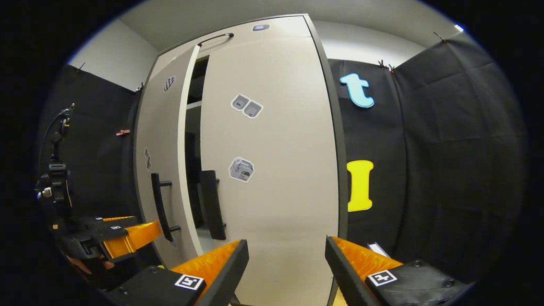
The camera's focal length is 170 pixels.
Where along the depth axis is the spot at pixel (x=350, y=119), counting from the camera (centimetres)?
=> 81.9 centimetres.
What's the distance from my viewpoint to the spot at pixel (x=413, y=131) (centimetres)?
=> 68.2 centimetres.
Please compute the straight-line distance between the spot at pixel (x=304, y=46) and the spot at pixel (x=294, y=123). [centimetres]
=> 21.3 centimetres.
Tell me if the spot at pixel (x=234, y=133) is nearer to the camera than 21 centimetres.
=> No.
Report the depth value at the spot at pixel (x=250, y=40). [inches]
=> 13.0 inches.
